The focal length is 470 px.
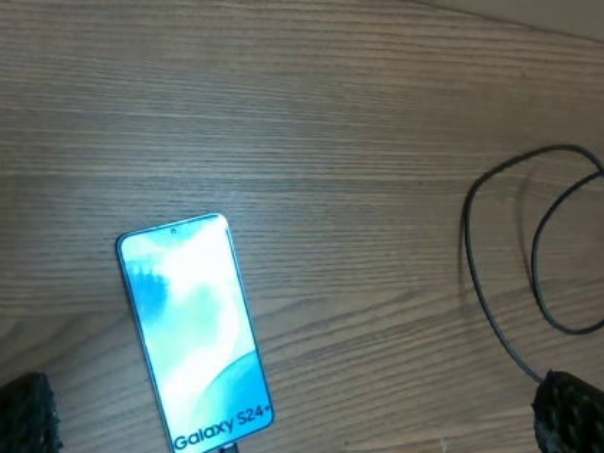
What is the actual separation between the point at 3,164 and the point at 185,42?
14.7 cm

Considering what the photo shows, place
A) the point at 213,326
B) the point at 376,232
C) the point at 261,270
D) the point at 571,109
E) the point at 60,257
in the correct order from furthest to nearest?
the point at 571,109 > the point at 376,232 > the point at 261,270 > the point at 213,326 > the point at 60,257

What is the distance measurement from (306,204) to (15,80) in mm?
212

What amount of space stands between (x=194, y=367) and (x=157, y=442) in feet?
0.182

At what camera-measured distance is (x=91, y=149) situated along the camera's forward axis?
300 millimetres

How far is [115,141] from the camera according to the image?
30.7 centimetres

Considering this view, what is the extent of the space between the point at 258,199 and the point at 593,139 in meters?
0.388

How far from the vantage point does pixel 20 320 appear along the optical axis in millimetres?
276

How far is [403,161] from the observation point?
0.404m

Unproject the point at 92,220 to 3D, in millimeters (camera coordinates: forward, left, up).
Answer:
(297, 136, 4)

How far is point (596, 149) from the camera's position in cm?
51.2

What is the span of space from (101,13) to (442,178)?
300 mm

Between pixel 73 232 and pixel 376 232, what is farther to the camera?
pixel 376 232

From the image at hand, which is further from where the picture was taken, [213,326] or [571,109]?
[571,109]

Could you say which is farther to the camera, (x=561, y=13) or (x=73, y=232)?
(x=561, y=13)

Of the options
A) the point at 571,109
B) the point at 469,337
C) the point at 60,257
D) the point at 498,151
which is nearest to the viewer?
the point at 60,257

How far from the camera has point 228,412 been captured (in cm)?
31.8

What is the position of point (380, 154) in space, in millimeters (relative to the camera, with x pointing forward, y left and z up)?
(395, -65, 60)

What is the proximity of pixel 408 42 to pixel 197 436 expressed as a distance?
360mm

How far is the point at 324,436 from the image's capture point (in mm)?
358

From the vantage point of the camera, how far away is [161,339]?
304 millimetres

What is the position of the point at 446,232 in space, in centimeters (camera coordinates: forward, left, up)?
(41.9, -12.8, -0.6)

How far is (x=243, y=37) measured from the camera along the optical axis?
350 mm
